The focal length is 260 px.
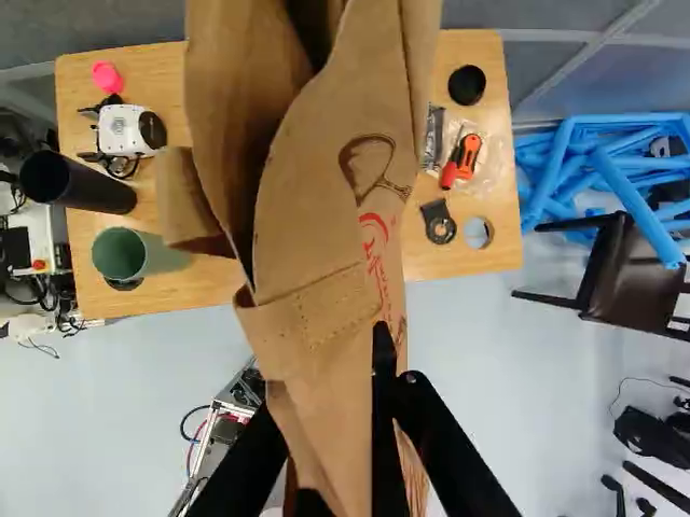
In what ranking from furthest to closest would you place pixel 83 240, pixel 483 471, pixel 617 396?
pixel 617 396, pixel 83 240, pixel 483 471

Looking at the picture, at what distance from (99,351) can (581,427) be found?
2.601 metres

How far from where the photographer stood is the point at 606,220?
1011mm

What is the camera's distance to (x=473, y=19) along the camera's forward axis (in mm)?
642

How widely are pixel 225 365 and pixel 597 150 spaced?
2.020 meters

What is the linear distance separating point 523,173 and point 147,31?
147.3 centimetres

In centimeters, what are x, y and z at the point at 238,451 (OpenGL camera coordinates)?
(-4.2, -6.7, -9.3)

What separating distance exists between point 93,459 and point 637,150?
10.407 feet

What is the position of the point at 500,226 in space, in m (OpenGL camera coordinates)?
(0.368, 0.104, -0.646)

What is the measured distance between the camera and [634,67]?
0.870m

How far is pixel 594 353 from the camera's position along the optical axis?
143.6 centimetres

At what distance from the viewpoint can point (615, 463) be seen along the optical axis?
145.9 centimetres

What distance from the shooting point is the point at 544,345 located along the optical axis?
4.631 feet

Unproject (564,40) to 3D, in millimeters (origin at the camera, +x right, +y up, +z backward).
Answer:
(619, 670, -728)

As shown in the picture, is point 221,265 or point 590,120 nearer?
point 221,265

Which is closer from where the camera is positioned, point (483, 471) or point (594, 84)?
point (483, 471)

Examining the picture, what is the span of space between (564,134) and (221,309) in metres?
1.862

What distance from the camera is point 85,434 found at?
1.236m

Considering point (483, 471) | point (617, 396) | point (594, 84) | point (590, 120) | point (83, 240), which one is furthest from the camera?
point (617, 396)

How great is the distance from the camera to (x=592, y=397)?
1439 millimetres

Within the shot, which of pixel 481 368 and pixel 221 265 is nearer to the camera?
pixel 221 265

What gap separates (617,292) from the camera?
3.218ft

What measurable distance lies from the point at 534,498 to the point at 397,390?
206.9 centimetres
